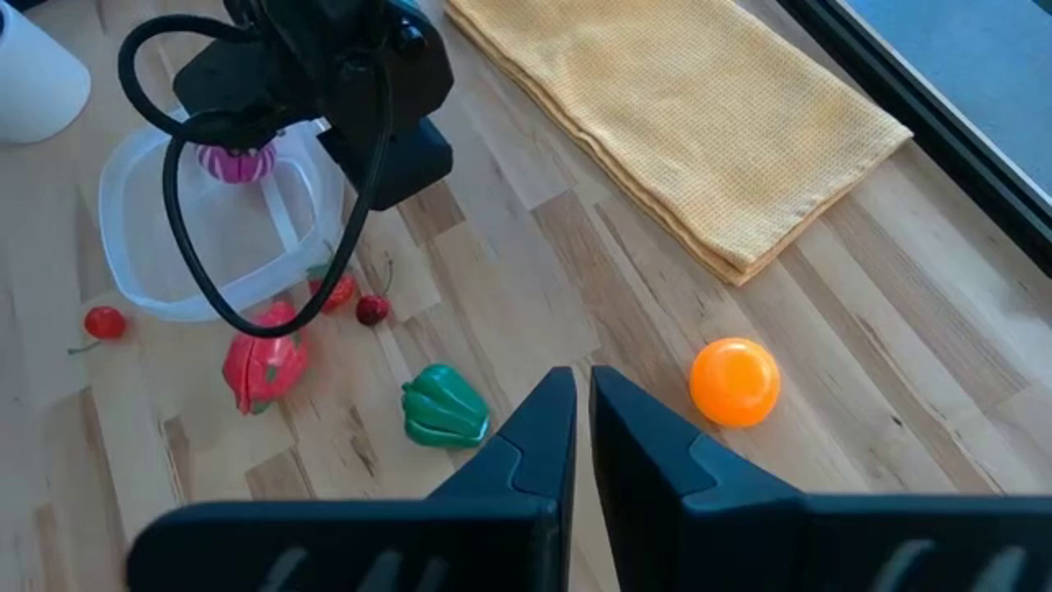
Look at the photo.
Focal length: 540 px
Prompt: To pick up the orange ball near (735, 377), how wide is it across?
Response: 0.05 m

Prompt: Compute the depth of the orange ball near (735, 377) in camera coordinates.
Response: 0.33 m

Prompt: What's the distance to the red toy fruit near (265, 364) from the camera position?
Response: 0.35 m

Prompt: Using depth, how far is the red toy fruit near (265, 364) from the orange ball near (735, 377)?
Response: 0.30 m

